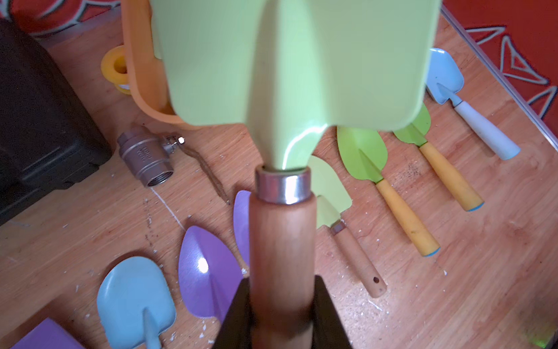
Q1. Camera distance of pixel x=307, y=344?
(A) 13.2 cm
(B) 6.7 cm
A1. B

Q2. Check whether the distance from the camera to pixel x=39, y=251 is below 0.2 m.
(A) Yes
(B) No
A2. B

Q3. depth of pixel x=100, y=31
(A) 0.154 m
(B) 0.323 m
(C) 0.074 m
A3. B

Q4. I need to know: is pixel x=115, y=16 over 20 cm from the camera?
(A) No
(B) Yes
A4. B

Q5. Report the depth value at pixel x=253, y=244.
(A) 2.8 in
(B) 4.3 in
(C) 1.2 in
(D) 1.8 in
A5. A

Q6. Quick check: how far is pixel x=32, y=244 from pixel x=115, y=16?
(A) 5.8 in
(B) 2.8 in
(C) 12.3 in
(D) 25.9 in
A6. C

